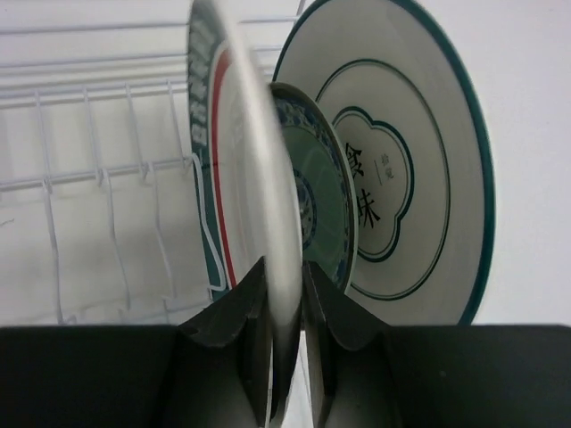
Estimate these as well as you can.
Can you see the big plate? Yes or no? Answer: Yes
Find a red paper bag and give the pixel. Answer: Not found
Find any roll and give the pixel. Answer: Not in view
